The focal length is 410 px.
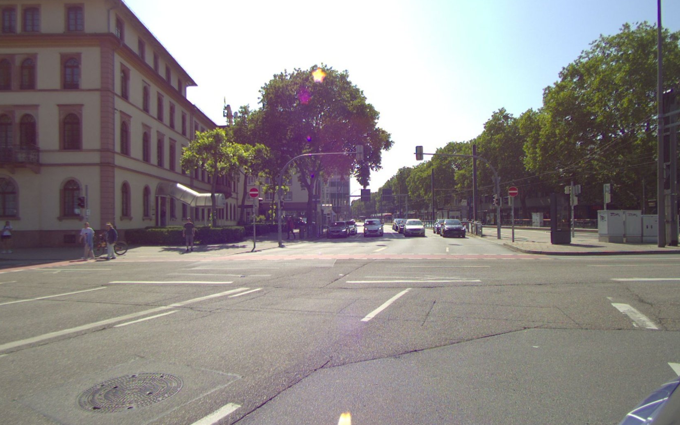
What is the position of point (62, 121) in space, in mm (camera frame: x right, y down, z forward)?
(-17844, -5620, 25012)

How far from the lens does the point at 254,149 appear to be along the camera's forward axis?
3673 cm

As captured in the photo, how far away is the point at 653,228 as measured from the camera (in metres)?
22.8

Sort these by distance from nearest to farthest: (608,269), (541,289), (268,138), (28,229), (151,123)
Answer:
(541,289) → (608,269) → (28,229) → (151,123) → (268,138)

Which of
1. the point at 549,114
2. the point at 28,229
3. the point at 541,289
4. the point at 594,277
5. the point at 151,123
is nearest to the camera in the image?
the point at 541,289

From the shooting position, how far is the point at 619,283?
8.89 meters

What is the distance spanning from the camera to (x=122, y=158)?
1064 inches

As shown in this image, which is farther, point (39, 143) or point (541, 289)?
point (39, 143)

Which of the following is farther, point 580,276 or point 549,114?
point 549,114

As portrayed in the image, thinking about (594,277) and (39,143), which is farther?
(39,143)

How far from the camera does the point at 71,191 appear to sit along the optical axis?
986 inches

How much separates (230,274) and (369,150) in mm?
37683

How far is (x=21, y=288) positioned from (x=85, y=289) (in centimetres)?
164

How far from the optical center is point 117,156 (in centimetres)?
2623

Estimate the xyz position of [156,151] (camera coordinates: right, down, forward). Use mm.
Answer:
(-15186, -4801, 32706)

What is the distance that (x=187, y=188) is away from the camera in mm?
40355

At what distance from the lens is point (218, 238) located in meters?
27.3

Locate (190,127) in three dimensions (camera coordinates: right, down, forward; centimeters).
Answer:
(-1553, -847, 4139)

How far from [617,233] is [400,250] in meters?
12.4

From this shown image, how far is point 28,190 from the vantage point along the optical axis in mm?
24580

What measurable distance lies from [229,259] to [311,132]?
95.5 ft

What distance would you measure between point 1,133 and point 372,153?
113 feet

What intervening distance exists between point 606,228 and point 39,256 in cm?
2991
